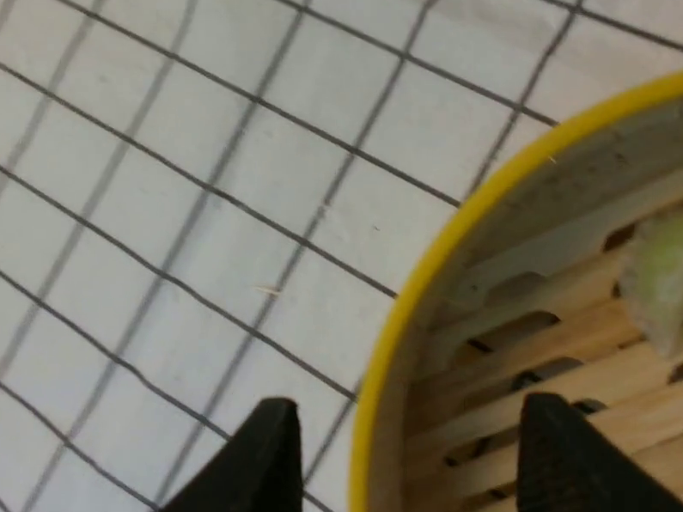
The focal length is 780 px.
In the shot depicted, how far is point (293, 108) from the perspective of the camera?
305 mm

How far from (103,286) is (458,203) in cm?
15.6

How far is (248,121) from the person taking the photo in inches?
12.33

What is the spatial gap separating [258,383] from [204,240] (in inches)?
2.44

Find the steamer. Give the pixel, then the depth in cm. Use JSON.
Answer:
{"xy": [502, 176], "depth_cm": 20.6}

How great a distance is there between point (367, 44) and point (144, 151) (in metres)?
0.106

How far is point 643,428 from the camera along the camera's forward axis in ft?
0.695

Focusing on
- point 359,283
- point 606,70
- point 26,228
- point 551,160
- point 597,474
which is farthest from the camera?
point 26,228

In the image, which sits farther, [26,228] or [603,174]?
[26,228]

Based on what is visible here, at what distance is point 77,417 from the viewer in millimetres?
332

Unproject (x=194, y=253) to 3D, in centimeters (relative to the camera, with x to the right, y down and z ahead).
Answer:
(-5.9, -0.1, 31.7)

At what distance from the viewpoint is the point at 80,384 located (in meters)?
0.333

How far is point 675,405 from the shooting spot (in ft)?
0.685

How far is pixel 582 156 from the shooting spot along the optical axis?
0.218 metres

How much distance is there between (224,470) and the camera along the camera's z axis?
92 mm

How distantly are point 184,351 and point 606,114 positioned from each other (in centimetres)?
19.0

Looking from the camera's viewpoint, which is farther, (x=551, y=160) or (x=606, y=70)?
(x=606, y=70)

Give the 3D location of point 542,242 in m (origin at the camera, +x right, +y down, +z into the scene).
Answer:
(0.061, -0.004, 0.233)
